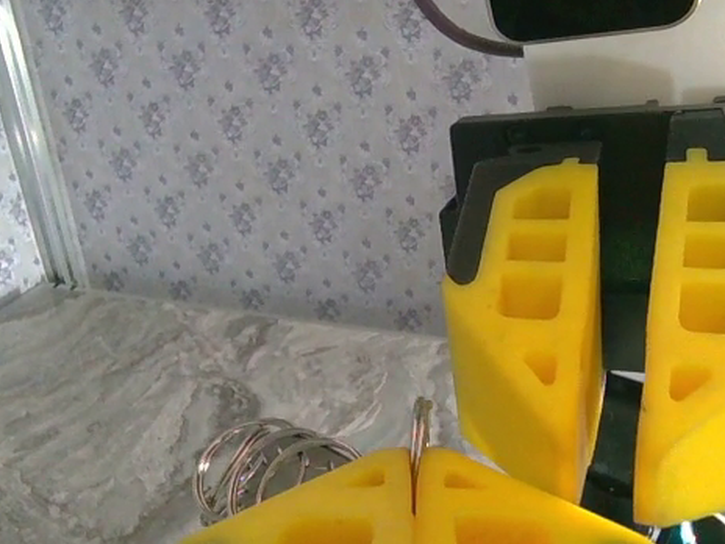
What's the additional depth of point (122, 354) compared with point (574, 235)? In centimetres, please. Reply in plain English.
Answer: That's about 62.4 cm.
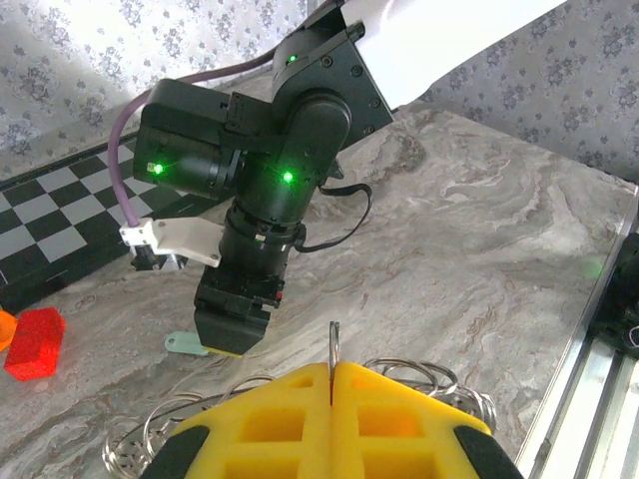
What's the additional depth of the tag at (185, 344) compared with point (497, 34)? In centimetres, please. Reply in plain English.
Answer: That's about 17.8 cm.
